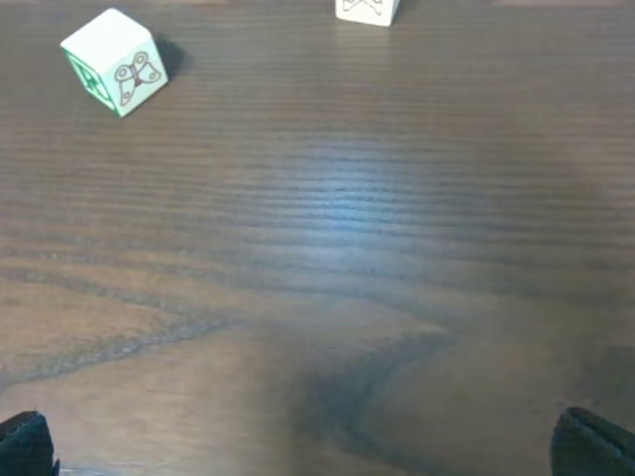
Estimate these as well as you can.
Query: At which pixel can you see the green-patterned block, and how far away, in m? If it isn't there, say 'NOT_FOUND'.
Result: (116, 62), 0.220 meters
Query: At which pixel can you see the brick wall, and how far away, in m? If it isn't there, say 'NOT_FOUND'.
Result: NOT_FOUND
